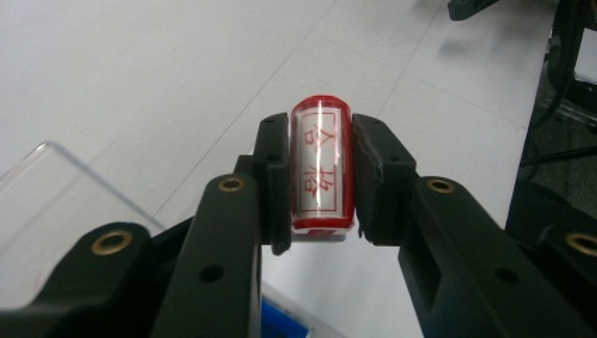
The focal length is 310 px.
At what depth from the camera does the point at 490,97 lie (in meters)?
0.26

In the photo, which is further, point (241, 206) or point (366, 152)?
point (366, 152)

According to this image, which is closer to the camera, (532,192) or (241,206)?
(241,206)

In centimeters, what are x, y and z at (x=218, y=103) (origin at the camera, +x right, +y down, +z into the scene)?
(-6.2, -5.1, 23.6)

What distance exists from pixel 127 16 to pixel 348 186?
0.941ft

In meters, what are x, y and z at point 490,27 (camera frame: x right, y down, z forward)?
(0.191, -0.141, 0.301)

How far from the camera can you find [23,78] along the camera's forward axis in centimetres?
23.8

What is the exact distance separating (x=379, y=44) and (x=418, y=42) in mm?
38

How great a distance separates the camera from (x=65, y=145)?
212 millimetres

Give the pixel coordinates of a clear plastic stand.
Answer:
(48, 204)

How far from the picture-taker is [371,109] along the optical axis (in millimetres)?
242

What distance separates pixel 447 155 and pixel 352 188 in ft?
0.50

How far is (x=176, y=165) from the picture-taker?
209mm

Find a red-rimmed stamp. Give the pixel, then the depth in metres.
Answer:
(321, 168), 0.103 metres

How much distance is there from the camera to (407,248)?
0.08 meters

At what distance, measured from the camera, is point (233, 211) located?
7.0 centimetres

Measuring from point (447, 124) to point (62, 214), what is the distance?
27.6 cm

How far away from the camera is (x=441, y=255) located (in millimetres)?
63

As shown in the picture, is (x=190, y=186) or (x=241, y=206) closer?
(x=241, y=206)
